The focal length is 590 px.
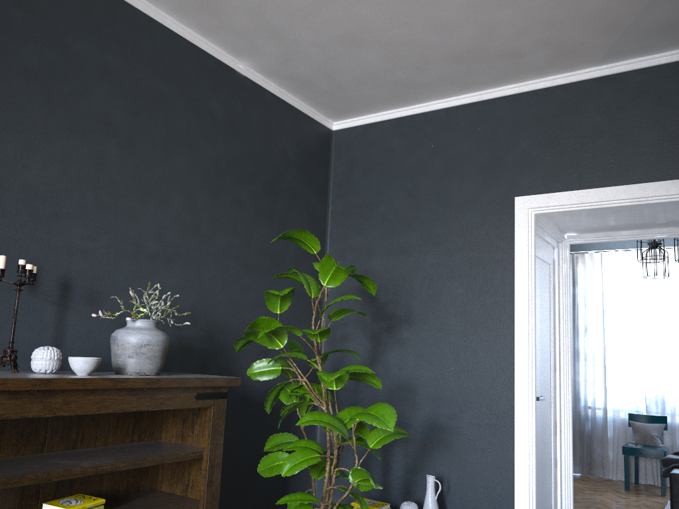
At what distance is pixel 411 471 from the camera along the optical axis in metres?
3.62

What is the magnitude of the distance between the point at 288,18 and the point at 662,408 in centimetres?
626

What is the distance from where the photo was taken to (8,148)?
2353mm

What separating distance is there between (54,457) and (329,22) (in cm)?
240

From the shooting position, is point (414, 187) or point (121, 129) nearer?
point (121, 129)

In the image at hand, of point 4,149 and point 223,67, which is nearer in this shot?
point 4,149

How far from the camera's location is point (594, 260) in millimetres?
7562

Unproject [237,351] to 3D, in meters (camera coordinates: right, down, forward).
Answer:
(-0.56, 0.48, 3.23)

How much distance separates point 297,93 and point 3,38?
6.19 feet

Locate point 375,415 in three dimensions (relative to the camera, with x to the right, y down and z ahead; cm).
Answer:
(15, 61, 238)

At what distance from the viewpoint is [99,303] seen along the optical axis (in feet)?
8.74

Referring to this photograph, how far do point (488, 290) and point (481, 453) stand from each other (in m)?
0.95

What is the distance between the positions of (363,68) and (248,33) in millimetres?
720

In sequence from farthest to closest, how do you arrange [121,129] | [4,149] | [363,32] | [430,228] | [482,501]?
[430,228] → [482,501] → [363,32] → [121,129] → [4,149]

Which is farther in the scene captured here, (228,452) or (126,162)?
(228,452)

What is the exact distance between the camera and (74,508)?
2.23 meters

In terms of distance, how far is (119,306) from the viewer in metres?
2.75

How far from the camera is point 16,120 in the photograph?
7.82 feet

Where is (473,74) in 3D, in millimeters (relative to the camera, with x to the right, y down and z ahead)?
(807, -1138, 3532)

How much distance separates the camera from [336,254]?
418cm

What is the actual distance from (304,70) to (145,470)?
2407mm

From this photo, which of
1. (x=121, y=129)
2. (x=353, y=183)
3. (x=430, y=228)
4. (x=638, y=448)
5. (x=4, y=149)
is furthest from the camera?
(x=638, y=448)

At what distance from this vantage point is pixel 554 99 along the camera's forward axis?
11.5 feet
